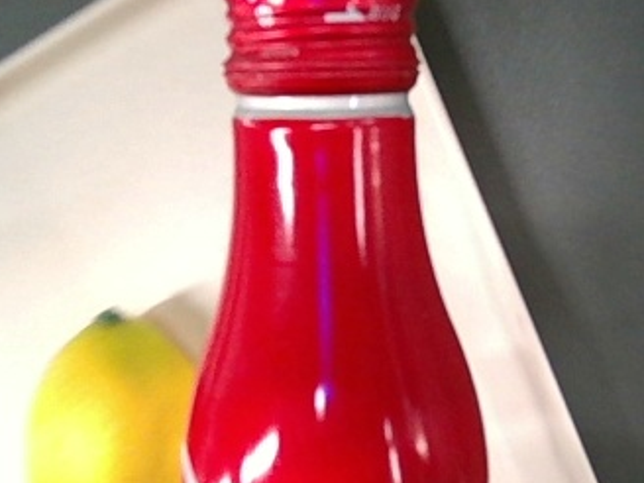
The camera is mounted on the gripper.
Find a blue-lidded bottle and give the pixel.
The camera can't see the blue-lidded bottle from here.

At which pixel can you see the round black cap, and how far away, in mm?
I can't see the round black cap here.

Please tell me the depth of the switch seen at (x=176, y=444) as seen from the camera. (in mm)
I can't spot any switch.

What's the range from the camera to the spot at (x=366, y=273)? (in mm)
The distance between the camera and the spot at (x=366, y=273) comes out to 102mm.

